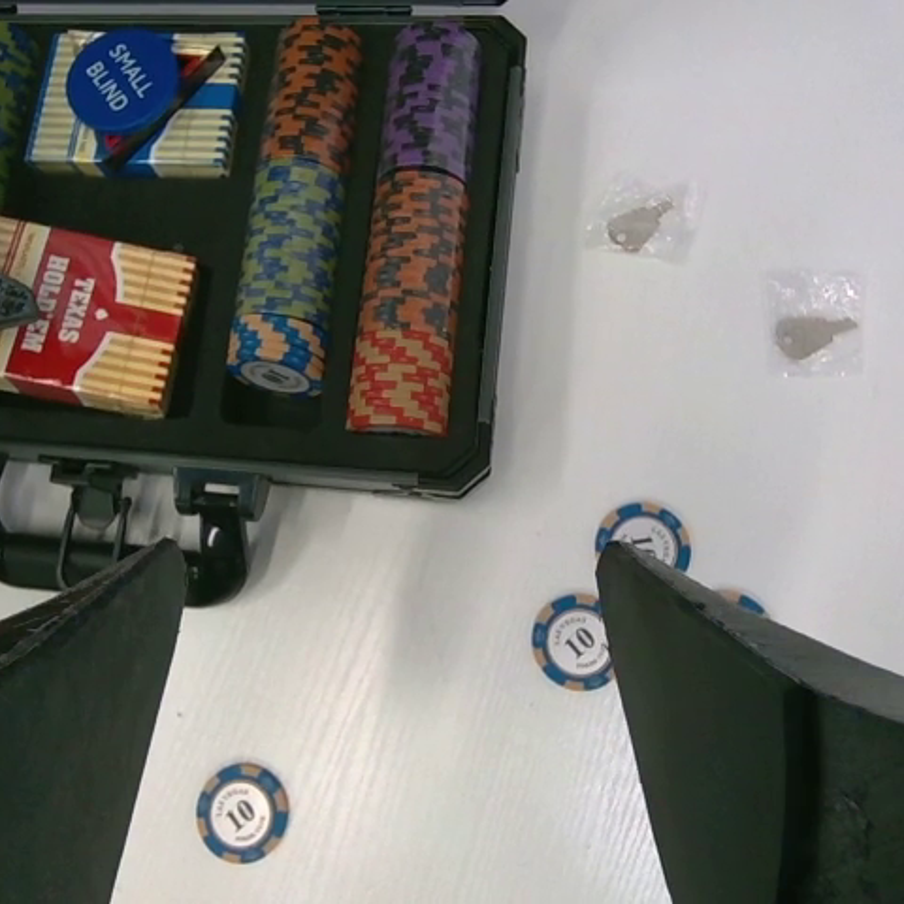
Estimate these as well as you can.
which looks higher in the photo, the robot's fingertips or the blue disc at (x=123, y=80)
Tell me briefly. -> In the photo, the blue disc at (x=123, y=80) appears higher than the robot's fingertips.
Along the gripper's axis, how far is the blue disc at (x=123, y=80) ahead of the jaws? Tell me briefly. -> Roughly 23.7 cm ahead of the tips.
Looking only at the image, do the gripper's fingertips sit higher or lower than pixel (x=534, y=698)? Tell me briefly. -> The gripper's fingertips are higher in the image.
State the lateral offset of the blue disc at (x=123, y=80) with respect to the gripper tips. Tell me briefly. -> 11.5 cm to the left, roughly.
